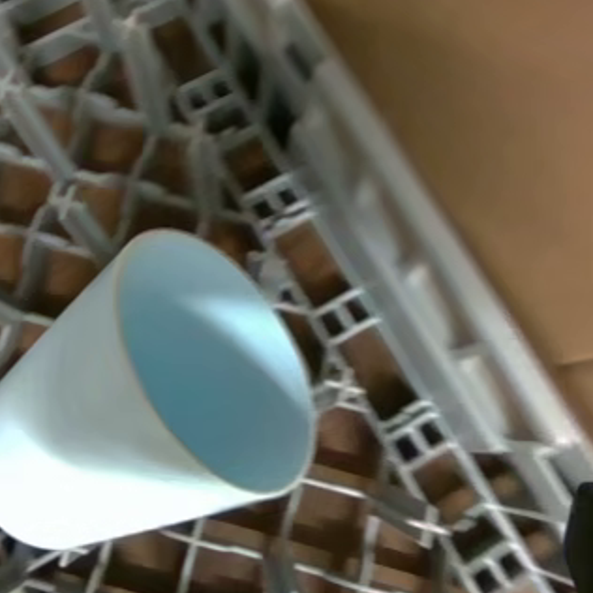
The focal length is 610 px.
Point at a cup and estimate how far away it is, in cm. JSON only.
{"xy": [143, 423], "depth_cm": 13.1}
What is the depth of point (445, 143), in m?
0.256
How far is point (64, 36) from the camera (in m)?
0.301
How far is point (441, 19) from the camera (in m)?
0.226
